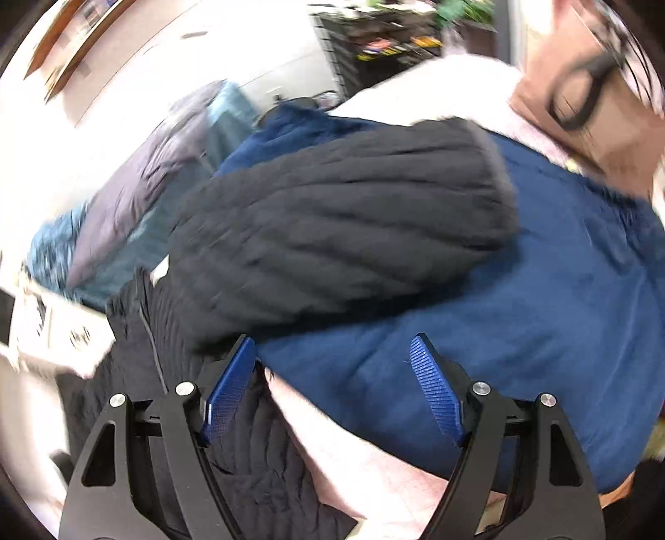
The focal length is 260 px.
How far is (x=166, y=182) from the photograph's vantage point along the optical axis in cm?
75.4

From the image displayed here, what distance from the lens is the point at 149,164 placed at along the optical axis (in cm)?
73.7

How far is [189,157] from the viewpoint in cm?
73.4

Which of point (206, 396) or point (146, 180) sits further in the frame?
point (146, 180)

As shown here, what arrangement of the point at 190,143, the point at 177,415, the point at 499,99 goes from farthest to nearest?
the point at 190,143
the point at 499,99
the point at 177,415

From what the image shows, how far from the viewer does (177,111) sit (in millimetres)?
840

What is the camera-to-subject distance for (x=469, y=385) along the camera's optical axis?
70mm

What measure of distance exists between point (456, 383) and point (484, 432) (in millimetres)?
25

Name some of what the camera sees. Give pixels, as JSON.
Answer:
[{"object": "blue garment", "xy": [540, 311]}]

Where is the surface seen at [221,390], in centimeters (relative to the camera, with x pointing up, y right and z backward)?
(-4.2, -3.7, -7.2)

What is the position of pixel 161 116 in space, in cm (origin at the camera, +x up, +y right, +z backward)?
(90.3, -101.0, -105.0)

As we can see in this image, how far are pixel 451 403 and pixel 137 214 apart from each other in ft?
3.650

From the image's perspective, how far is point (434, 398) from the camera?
8.2 centimetres

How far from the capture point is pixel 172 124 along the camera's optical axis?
2.482 feet

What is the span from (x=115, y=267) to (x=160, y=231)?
34.1cm

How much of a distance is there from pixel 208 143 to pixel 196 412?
37.24 inches

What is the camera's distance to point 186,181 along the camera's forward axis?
0.810m

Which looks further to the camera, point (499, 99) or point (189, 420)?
point (499, 99)
